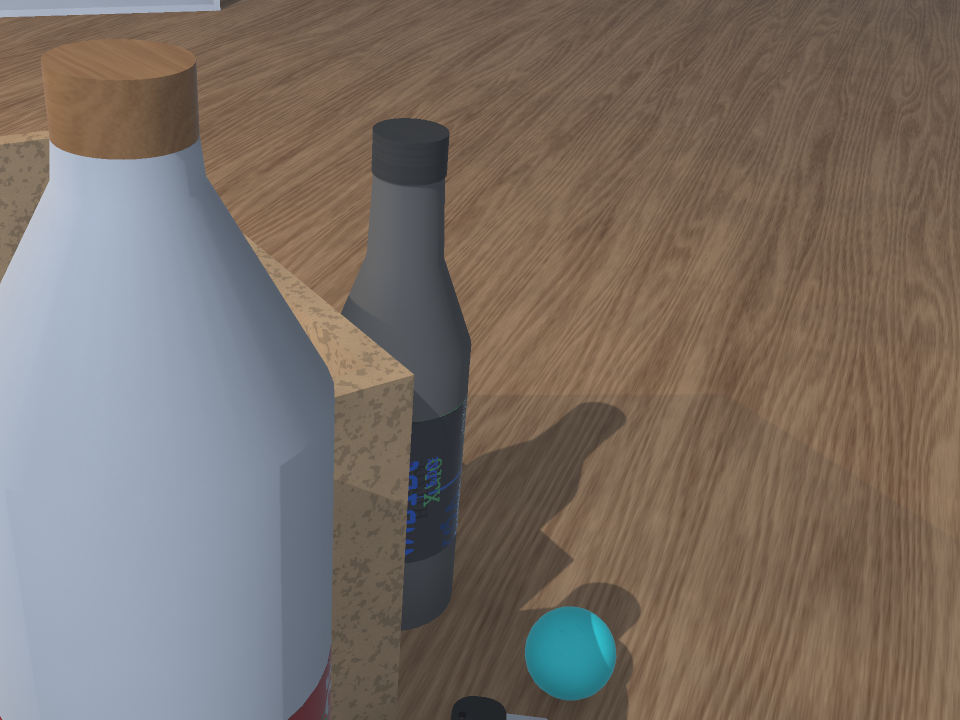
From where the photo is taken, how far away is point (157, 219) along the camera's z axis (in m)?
0.238

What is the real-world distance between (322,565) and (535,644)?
0.235 meters

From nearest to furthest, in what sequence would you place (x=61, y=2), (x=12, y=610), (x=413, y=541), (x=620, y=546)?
(x=12, y=610)
(x=413, y=541)
(x=620, y=546)
(x=61, y=2)

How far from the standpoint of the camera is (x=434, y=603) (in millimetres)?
549

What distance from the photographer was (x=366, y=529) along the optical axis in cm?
43.6

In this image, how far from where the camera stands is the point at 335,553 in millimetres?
432

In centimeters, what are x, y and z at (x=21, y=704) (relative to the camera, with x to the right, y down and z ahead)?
(-10.7, 8.0, 27.3)

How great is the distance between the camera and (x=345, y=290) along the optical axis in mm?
850

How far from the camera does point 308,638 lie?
289 millimetres

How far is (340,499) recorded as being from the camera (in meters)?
0.421

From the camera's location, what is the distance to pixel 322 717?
31.4 centimetres

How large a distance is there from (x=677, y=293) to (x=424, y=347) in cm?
44.6

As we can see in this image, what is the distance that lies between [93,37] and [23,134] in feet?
2.815

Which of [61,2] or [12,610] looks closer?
[12,610]

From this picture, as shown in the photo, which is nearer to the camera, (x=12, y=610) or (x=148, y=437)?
(x=148, y=437)

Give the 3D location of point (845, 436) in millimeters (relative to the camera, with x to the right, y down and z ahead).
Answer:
(226, 47, 725)

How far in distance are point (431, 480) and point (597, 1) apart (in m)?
1.387
